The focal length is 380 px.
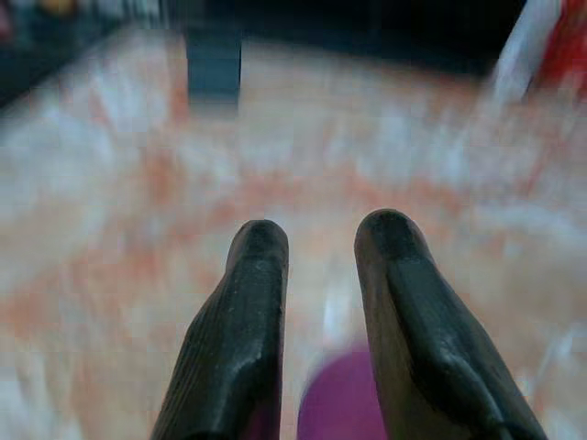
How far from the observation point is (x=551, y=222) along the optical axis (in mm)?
383

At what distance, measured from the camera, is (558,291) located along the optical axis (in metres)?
0.310

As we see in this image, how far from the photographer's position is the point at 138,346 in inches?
9.08

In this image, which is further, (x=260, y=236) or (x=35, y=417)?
(x=35, y=417)

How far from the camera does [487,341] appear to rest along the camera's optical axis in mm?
63

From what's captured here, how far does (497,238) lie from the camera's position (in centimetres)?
35.3

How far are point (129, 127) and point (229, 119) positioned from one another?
0.116 m

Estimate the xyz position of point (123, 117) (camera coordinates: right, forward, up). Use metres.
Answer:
(-0.197, 0.432, 0.122)

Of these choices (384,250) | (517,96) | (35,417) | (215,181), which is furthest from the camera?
(517,96)

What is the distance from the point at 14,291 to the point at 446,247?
33.7cm

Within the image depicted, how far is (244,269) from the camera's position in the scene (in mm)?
73

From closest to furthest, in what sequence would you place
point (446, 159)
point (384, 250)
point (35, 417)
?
point (384, 250)
point (35, 417)
point (446, 159)

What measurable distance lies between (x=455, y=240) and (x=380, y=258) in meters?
0.295

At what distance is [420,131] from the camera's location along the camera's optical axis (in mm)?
509

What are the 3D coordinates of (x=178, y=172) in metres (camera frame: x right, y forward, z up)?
(-0.113, 0.367, 0.049)

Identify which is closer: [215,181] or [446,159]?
[215,181]

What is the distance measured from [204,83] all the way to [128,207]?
222 millimetres

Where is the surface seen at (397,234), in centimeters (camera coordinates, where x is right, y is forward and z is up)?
(2.5, 8.9, -0.3)

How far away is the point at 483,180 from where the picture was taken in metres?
0.431

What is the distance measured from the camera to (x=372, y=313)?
85 millimetres

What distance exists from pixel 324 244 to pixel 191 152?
7.12 inches

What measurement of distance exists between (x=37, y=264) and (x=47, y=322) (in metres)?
0.054
